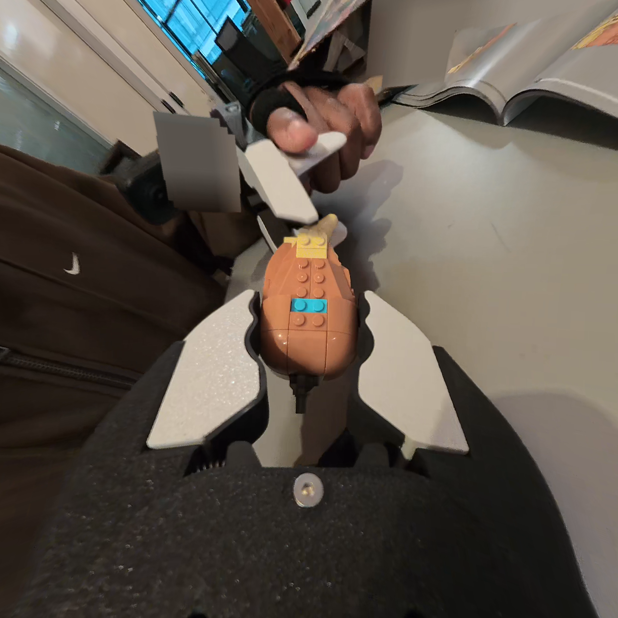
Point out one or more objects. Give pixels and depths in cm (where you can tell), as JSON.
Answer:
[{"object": "open booklet", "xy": [518, 87]}, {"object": "pale table", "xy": [501, 267], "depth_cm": 14.6}, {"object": "orange lego model", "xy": [307, 320], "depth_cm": 11.1}]

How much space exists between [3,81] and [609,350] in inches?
115.14

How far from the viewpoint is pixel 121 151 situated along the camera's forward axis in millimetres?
658

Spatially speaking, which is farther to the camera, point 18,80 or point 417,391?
point 18,80

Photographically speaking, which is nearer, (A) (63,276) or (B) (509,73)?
(B) (509,73)

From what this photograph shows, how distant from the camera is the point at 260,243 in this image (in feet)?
1.19

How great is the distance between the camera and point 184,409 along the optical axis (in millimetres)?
69

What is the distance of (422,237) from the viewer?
191mm

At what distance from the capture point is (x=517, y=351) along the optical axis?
0.404ft

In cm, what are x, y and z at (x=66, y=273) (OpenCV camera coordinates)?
(-22.6, -3.3, 24.1)

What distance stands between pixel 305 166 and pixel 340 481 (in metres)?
0.14

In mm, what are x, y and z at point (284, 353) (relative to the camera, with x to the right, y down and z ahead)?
(-10, 19, 110)

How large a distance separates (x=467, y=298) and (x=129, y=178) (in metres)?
0.24

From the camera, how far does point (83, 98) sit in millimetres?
1985

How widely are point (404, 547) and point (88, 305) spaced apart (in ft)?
1.01

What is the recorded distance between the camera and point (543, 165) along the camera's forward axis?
0.516 ft

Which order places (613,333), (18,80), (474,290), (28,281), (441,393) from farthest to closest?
(18,80) > (28,281) > (474,290) > (613,333) > (441,393)

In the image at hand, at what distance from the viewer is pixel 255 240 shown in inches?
14.75
